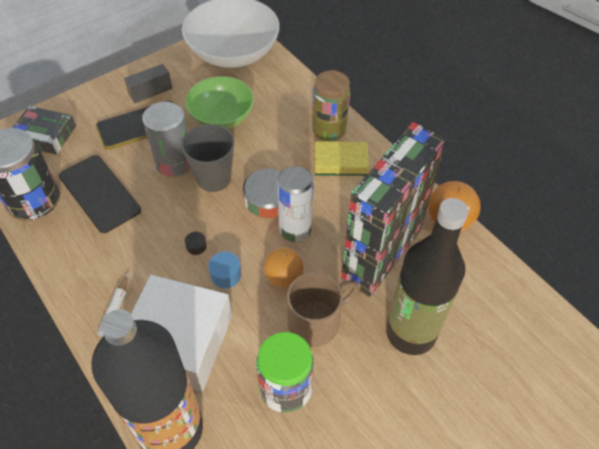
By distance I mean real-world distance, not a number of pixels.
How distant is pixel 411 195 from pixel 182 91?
57.8cm

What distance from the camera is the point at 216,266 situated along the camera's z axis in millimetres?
953

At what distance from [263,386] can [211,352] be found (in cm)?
10.3

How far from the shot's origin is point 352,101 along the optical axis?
2.14 m

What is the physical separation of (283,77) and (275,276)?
1.587 feet

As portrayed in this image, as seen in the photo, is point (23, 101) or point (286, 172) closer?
point (286, 172)

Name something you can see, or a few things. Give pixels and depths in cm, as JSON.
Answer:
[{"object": "can", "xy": [167, 137], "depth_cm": 100.8}, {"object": "bottle", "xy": [428, 283], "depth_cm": 74.9}]

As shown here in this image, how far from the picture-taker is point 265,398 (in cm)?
83.8

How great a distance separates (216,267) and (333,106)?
342 mm

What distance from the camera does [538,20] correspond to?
2.41 meters

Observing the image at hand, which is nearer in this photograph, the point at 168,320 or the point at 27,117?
the point at 168,320

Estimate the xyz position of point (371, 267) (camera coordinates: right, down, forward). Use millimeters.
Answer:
(102, 60, 892)

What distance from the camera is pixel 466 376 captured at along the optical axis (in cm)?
88.6

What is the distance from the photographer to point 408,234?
0.96 metres

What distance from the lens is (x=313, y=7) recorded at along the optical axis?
2.44m

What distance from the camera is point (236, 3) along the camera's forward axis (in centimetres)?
129.8

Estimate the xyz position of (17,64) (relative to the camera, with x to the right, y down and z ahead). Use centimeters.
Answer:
(-55.7, -31.7, 124.0)

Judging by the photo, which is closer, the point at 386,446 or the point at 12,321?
the point at 386,446
